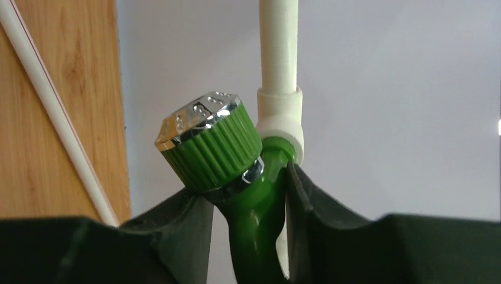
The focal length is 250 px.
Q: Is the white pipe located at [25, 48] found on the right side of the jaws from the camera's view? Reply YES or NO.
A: NO
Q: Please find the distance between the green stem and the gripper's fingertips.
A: 4.1 centimeters
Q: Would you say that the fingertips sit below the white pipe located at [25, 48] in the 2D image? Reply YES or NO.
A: YES
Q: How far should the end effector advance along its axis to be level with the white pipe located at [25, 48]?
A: 25.2 centimeters
